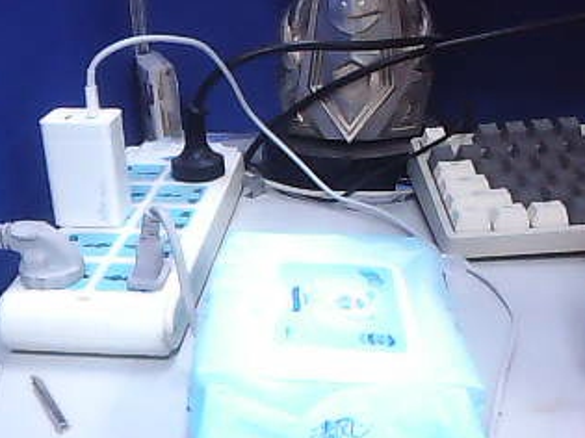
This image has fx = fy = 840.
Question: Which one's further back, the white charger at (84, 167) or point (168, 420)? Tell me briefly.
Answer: Looks like the white charger at (84, 167).

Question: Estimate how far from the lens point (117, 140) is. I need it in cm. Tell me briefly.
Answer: Roughly 52.0 cm from the viewpoint.

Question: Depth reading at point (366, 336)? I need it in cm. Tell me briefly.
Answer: About 38.0 cm.

